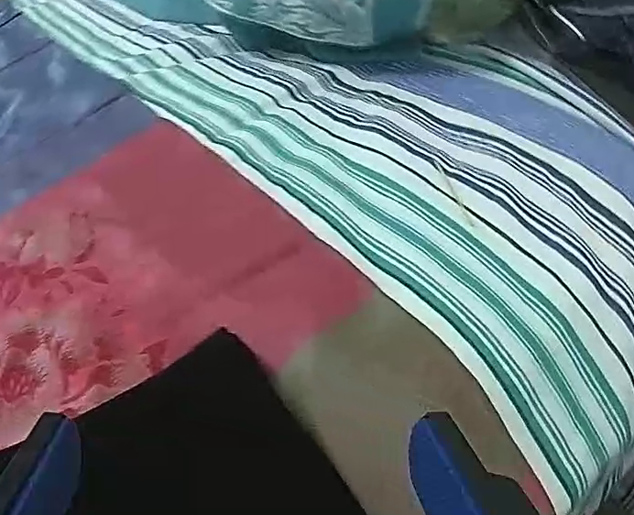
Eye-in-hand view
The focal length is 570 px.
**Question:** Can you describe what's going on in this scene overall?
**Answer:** A striped cloth in white, green, navy and blue lies over a fabric with red, brown and blue-grey areas and a floral pattern. A teal item sits at the top, with something dark in the upper right corner. A black shape and blue-and-black gripper tips show along the bottom.

**Question:** Has the striped sheet at (463, 213) got more than 630 millimetres of space between it and the camera?
**Answer:** no

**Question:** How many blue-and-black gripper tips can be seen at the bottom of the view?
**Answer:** Two

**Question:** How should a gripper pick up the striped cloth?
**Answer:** Pinch an edge and lift gently

